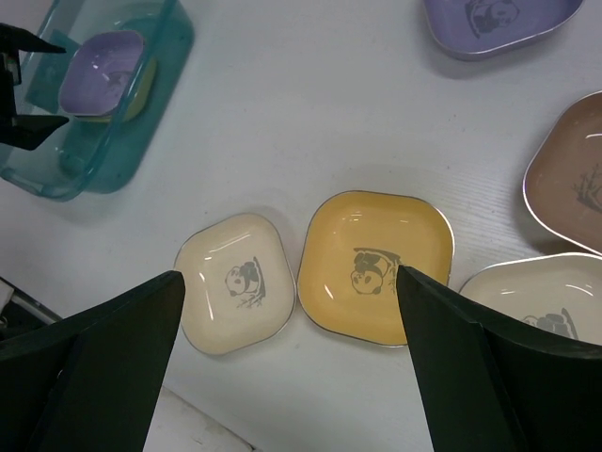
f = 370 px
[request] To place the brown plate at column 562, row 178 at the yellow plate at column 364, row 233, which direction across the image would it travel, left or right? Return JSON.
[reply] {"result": "left"}
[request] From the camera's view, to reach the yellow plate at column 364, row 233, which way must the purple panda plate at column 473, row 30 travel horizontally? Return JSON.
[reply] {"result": "left"}
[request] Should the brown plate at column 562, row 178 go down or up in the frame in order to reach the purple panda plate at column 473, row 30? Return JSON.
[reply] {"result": "up"}
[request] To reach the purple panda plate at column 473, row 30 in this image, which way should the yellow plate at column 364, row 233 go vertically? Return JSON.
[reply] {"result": "up"}
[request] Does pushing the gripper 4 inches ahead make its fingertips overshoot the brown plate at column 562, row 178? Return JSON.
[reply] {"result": false}
